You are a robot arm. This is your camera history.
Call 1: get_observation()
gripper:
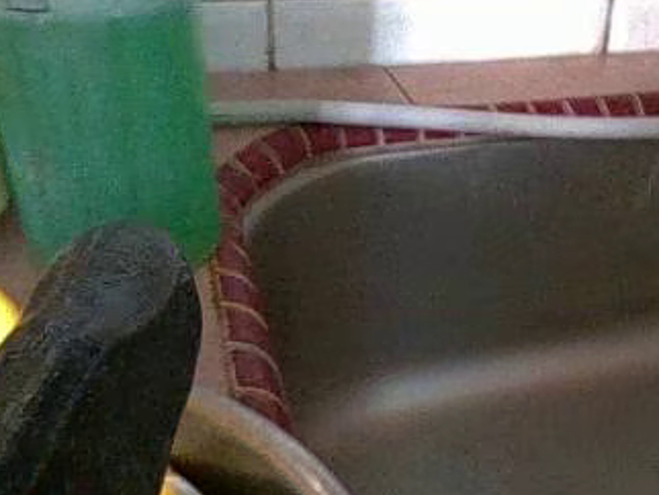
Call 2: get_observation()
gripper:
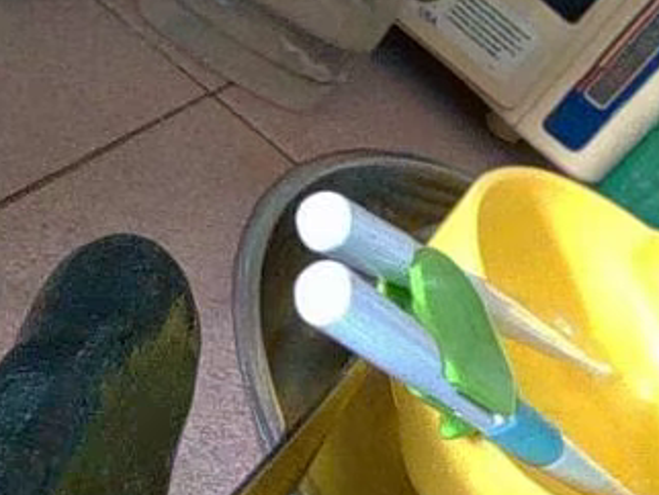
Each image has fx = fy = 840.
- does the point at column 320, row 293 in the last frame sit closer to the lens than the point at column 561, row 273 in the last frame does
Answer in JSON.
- {"answer": true}
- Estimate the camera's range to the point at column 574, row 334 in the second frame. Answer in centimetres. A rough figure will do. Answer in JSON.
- {"answer_cm": 22}
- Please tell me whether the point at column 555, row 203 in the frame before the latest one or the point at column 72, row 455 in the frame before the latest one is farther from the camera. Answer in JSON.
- {"answer": "point at column 555, row 203 in the frame before the latest one"}
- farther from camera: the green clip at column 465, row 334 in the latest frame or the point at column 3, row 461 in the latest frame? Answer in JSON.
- {"answer": "green clip at column 465, row 334 in the latest frame"}
